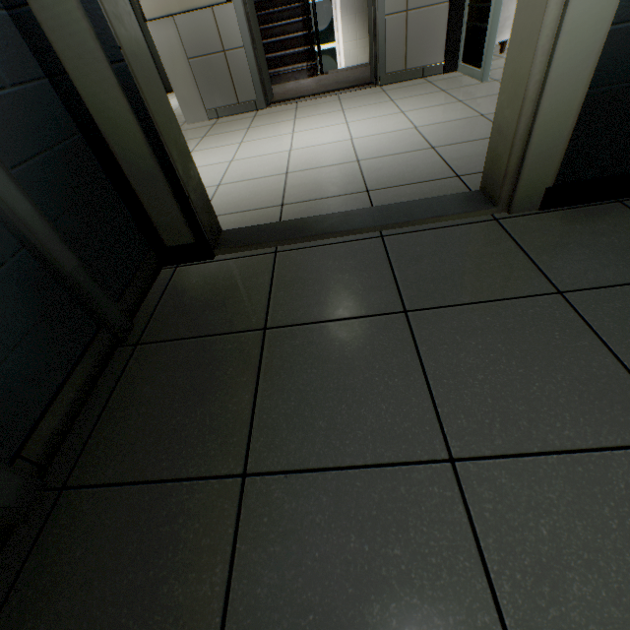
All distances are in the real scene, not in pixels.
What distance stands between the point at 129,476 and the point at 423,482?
2.45 feet

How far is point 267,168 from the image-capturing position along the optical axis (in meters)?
2.35

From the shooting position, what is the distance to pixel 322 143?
8.43ft

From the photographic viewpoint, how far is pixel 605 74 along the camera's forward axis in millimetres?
1069

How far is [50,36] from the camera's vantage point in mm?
979

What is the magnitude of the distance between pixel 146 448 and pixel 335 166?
198 cm

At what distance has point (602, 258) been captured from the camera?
112 cm

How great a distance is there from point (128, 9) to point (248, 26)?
3178 millimetres

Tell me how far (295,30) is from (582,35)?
235 inches

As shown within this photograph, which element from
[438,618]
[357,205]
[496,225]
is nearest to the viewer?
[438,618]

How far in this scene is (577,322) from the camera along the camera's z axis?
94 centimetres

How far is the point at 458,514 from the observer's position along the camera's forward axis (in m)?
0.66

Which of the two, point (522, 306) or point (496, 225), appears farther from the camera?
point (496, 225)

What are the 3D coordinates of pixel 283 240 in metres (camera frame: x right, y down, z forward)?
(-0.15, -0.36, 1.51)

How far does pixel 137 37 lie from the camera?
111cm

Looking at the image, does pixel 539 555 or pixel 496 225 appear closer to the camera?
pixel 539 555

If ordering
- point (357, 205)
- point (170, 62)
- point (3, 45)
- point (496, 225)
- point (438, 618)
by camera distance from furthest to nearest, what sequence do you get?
point (170, 62) → point (357, 205) → point (496, 225) → point (3, 45) → point (438, 618)

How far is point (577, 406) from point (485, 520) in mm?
377

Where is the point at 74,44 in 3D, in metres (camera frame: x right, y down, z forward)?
(-0.76, -0.85, 0.99)

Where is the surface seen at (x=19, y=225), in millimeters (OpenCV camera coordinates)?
(-813, -245, 866)

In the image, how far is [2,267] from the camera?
85 centimetres

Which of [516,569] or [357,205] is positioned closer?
[516,569]

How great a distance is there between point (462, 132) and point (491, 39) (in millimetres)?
1523
